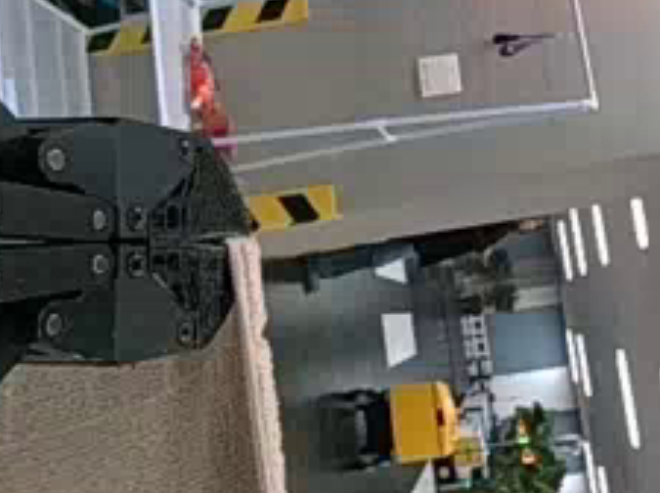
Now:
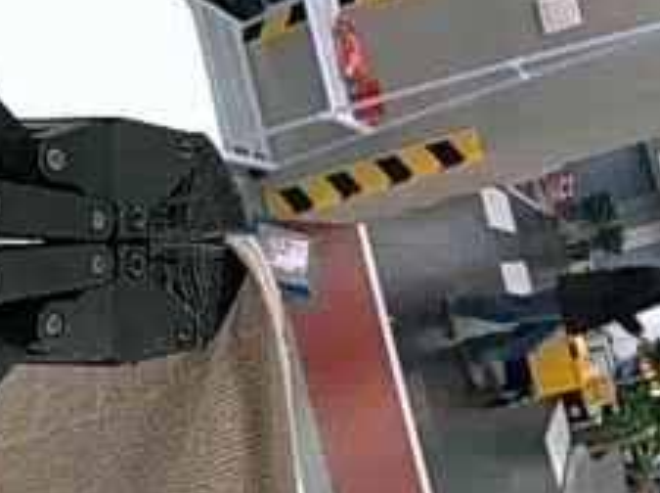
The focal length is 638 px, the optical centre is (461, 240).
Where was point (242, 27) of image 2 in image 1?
[88, 35]
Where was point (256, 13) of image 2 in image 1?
[108, 21]
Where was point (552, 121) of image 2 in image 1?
[417, 190]
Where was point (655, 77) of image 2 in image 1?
[528, 160]
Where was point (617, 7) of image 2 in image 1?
[498, 81]
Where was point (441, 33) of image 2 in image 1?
[311, 78]
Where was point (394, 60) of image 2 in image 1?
[256, 98]
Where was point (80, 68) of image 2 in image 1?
out of view
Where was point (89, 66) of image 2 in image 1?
out of view
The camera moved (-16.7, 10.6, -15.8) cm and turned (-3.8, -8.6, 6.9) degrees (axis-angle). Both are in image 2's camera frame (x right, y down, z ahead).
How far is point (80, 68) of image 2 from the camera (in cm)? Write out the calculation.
Match in image 1: out of view, so can't triangulate
Estimated depth: about 43.6 cm
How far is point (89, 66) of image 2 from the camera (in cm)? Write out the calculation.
Match in image 1: out of view, so can't triangulate
Estimated depth: about 44.5 cm
